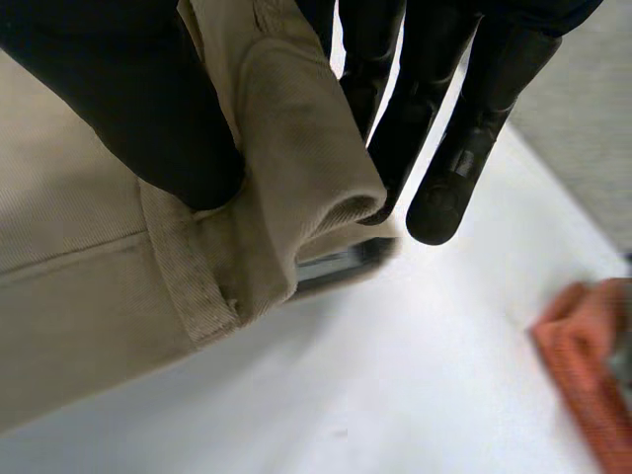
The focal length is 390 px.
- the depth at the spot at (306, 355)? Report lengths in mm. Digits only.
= 193
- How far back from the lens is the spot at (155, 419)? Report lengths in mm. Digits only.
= 145
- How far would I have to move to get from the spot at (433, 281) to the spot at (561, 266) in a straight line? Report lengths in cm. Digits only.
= 23.5
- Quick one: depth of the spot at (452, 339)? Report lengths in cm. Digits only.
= 25.9
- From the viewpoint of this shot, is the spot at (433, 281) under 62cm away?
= yes
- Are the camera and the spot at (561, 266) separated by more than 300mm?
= yes
